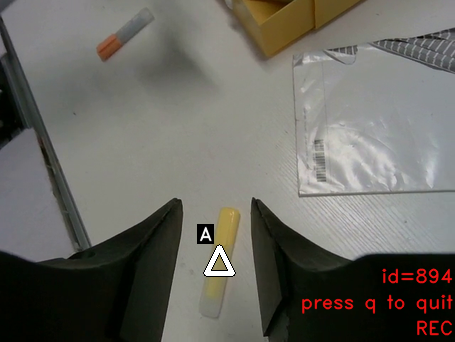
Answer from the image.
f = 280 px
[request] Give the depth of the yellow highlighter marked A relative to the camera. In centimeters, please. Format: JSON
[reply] {"answer_cm": 30.7}
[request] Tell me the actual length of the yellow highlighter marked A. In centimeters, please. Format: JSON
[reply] {"answer_cm": 12.2}
